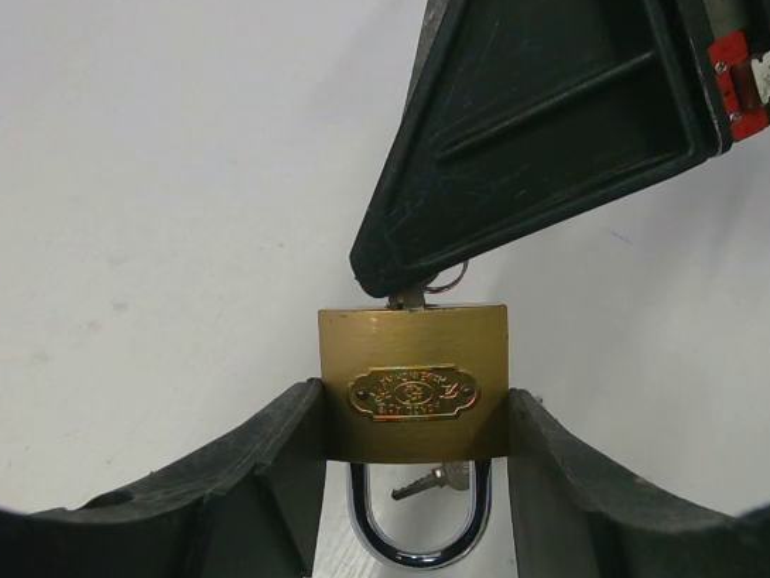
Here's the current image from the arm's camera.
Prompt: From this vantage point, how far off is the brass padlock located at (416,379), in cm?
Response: The range from the camera to the brass padlock located at (416,379) is 13.5 centimeters.

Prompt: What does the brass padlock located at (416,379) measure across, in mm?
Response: The real-world width of the brass padlock located at (416,379) is close to 46 millimeters.

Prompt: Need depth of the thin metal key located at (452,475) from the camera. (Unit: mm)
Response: From the lens, the thin metal key located at (452,475) is about 261 millimeters away.

